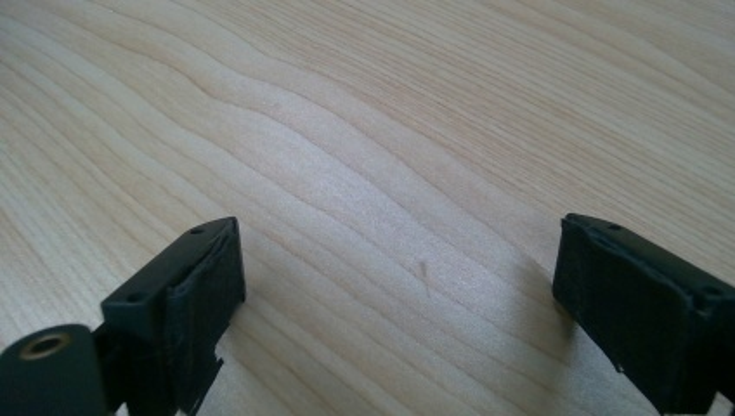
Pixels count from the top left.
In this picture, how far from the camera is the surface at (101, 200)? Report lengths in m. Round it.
It's about 0.11 metres away.
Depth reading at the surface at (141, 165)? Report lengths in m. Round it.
Approximately 0.12 metres.
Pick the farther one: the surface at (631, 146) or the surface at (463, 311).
The more distant is the surface at (631, 146).
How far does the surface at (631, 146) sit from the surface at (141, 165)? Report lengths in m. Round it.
Roughly 0.16 metres.
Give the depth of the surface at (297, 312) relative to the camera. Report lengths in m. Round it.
Maybe 0.10 metres.
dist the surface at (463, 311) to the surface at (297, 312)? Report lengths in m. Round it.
Estimated: 0.04 metres.
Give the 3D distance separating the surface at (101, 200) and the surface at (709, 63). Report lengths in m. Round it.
My estimate is 0.22 metres.
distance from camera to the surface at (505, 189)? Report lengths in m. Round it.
Its depth is about 0.12 metres.
